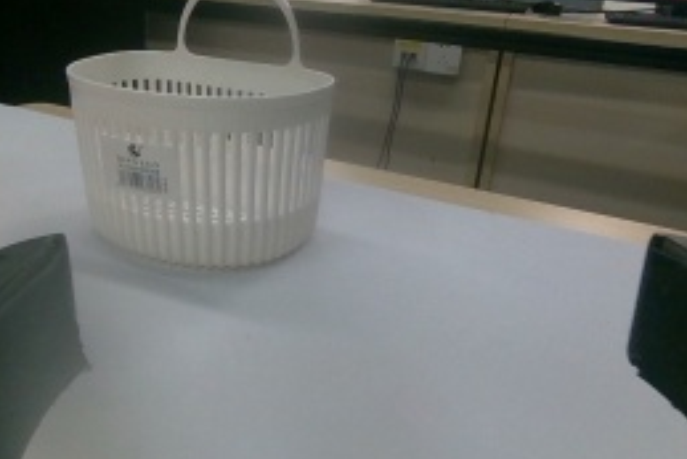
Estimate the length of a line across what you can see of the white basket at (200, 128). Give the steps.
Real span: about 14.2 cm
Edge pixels: (81, 144), (330, 104)
Span in the image = sqrt((330 - 81)^2 + (144 - 104)^2) = 252 px
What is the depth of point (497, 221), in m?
0.407
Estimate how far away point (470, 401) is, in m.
0.239
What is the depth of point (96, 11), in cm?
133.9
